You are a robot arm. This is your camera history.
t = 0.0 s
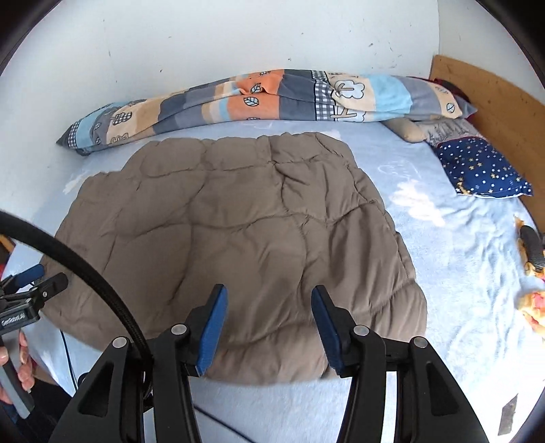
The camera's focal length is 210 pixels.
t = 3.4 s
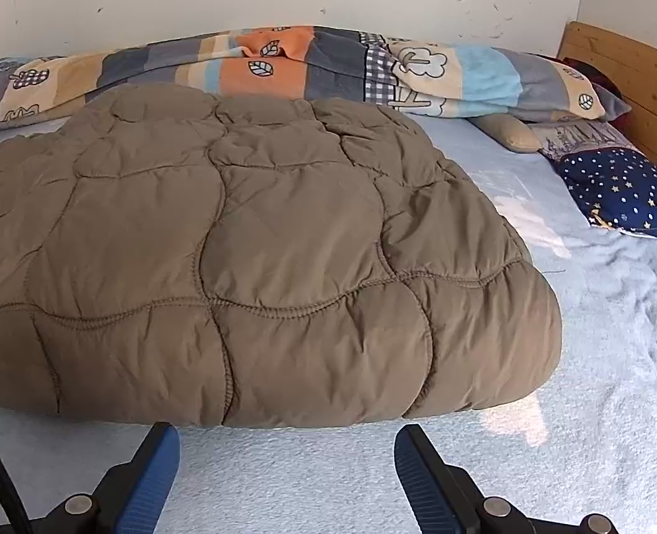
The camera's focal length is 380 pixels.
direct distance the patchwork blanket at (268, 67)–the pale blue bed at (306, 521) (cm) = 76.6
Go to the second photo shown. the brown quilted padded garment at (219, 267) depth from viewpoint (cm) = 18.1
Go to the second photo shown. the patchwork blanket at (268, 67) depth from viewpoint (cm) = 70.0
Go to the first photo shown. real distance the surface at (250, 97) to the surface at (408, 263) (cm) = 66.9
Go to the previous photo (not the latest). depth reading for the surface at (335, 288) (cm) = 15.0
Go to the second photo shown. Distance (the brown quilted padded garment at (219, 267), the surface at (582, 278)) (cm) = 41.1
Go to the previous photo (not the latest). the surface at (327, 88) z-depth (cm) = 53.4
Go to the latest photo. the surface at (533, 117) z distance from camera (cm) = 72.2
